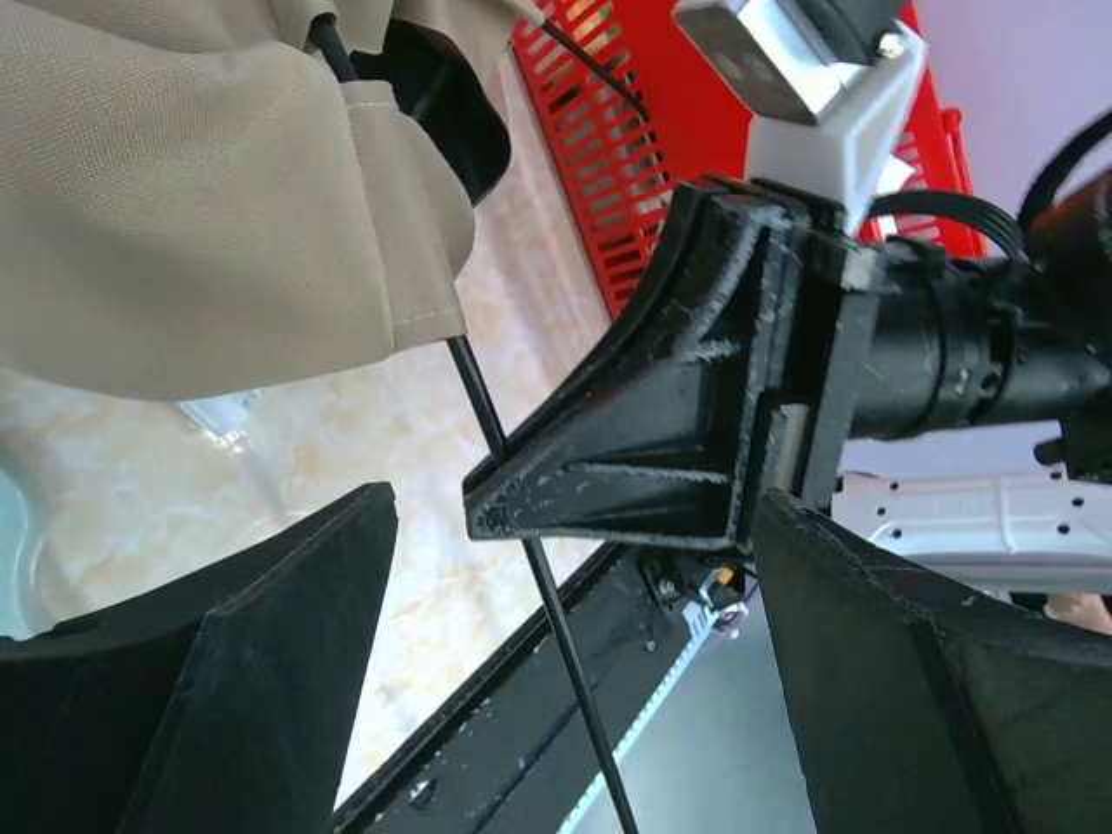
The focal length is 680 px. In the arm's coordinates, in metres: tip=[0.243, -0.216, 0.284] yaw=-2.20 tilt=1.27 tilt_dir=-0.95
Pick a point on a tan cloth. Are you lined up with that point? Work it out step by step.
Tan cloth: pixel (230, 221)
Going straight down, the gripper lands at: (185, 557)
Gap right in the image ≈ -0.061 m, ignoring height (the point only appears right of the landing spot because of the viewpoint)
Gap up in the image ≈ 0.070 m
Image right, in the arm's axes = (cos(yaw), sin(yaw)) = (cos(-2.20), sin(-2.20)) = (-0.589, -0.808)
Image up, in the arm's axes = (-sin(yaw), cos(yaw)) = (0.808, -0.589)
Move = gap right × image right + gap up × image up = -0.061 × (-0.589, -0.808) + 0.070 × (0.808, -0.589) = (0.092, 0.008) m
Goal = tip + move = (0.243, -0.216) + (0.092, 0.008) = (0.335, -0.208) m
Length of the move = √(0.092² + 0.008²) = 0.092 m
Lined up (within 0.02 m)? 0.092 ≥ 0.02, so no
